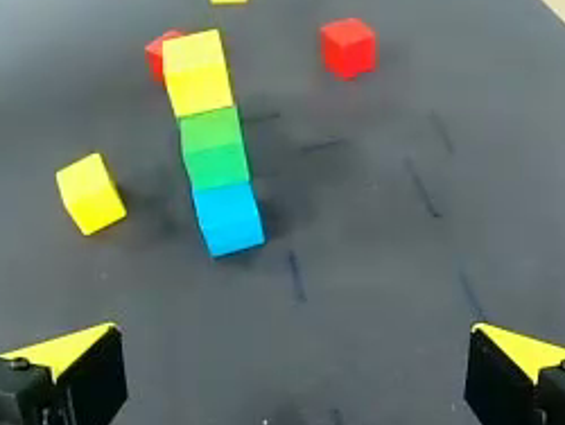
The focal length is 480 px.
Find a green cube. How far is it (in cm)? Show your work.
Position in the image: (215, 159)
Opposite edges: (206, 114), (220, 187)
Apparent size = sqrt((220 - 206)^2 + (187 - 114)^2) = 74 px
Real size: about 3.7 cm
Distance from the camera = focal length * real size / apparent size = 480 * 3.7 / 74 = 24.0 cm
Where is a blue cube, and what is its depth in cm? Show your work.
Position in the image: (231, 220)
Opposite edges: (199, 225), (258, 210)
Apparent size = sqrt((258 - 199)^2 + (225 - 210)^2) = 61 px
Real size: about 3.1 cm
Distance from the camera = focal length * real size / apparent size = 480 * 3.1 / 61 = 24.4 cm
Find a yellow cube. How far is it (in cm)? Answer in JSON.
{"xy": [89, 193], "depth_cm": 24.8}
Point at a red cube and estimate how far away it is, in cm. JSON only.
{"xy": [351, 50], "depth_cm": 33.6}
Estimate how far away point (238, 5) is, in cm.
43.4
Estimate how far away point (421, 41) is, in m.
0.380
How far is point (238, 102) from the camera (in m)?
0.338
